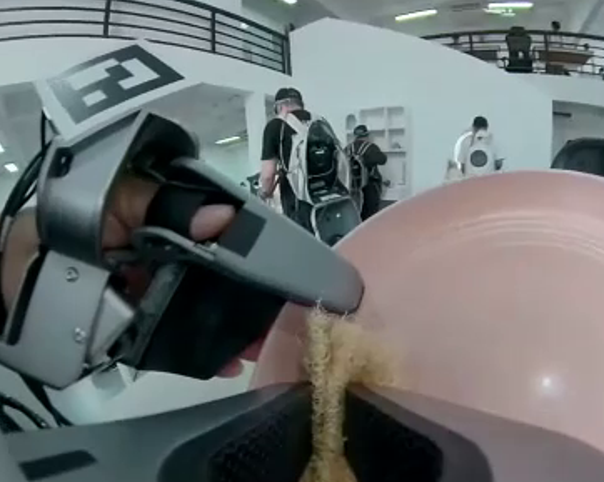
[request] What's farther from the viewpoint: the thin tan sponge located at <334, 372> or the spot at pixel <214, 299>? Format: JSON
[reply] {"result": "spot at pixel <214, 299>"}
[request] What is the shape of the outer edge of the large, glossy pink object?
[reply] Its visible outer edge is curved and rounded.
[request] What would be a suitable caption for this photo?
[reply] A hand-operated gripper works beside a pink dish in a large indoor space with people in the background.
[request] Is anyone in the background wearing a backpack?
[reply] Yes, someone is.
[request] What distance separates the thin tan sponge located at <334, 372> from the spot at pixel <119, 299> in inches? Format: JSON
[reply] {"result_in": 4.0}
